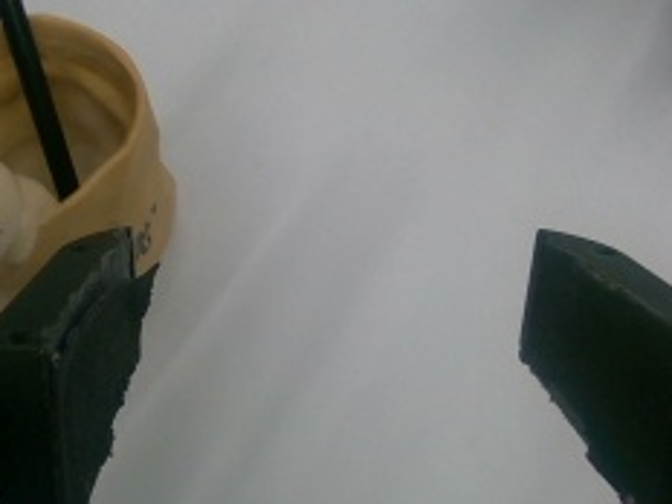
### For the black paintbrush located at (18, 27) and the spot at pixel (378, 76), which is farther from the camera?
the spot at pixel (378, 76)

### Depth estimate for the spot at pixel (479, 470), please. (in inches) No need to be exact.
9 in

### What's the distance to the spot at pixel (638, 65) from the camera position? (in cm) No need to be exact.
30 cm

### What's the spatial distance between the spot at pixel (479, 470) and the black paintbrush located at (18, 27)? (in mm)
201 mm

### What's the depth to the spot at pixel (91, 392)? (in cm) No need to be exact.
8 cm

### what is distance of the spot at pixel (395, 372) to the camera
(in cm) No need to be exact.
23 cm

